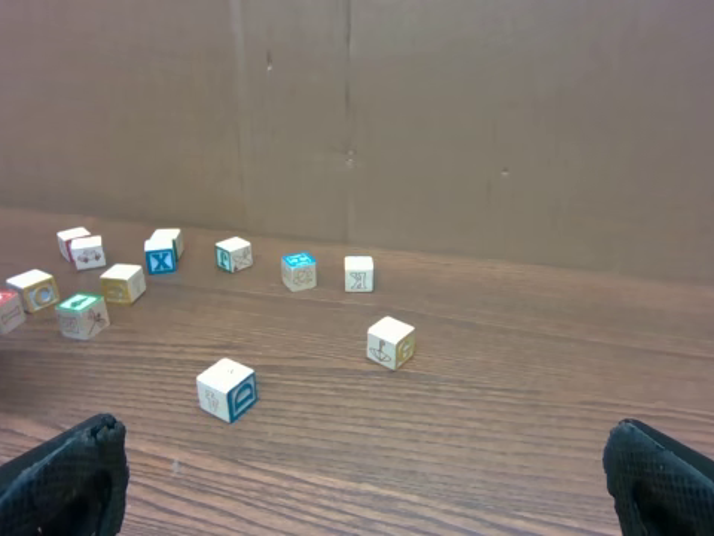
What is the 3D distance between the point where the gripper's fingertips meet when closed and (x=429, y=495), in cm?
23.1

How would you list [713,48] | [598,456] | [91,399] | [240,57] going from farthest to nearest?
[240,57] > [713,48] > [91,399] > [598,456]

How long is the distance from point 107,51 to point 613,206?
666 mm

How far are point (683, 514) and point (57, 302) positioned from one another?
0.56 meters

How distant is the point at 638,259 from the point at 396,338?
36.2 cm

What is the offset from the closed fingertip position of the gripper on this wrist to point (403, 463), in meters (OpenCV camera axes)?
(0.028, 0.095, 0.224)

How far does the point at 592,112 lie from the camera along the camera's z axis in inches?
20.35

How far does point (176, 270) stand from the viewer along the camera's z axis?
576mm

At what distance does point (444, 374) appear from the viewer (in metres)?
0.40

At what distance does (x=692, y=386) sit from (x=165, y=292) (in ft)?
1.67

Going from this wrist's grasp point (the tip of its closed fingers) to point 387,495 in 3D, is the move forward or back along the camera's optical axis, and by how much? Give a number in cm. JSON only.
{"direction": "forward", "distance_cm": 20.2}

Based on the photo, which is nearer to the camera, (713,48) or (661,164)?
(713,48)

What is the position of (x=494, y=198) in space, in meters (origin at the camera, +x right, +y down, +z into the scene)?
(0.169, -0.085, 0.584)

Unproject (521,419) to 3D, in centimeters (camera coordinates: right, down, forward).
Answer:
(12.3, 11.3, 35.6)

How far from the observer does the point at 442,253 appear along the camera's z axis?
0.63 meters

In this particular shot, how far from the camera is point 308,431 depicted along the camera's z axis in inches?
13.63

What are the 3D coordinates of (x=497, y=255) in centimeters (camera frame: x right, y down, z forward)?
(18.1, -1.6, 61.3)

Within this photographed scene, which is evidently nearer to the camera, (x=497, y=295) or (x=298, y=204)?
(x=497, y=295)

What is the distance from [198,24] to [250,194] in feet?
0.70

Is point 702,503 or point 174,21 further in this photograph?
point 174,21

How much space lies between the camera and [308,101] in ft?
1.94

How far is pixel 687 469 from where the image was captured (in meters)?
0.07

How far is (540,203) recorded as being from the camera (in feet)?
1.88

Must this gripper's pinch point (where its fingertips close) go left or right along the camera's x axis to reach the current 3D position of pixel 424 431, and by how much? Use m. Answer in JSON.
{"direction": "right", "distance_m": 0.045}

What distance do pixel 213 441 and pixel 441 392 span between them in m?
0.17

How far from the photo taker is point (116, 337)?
0.45 m

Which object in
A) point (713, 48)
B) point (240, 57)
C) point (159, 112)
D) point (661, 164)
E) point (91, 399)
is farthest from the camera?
point (159, 112)
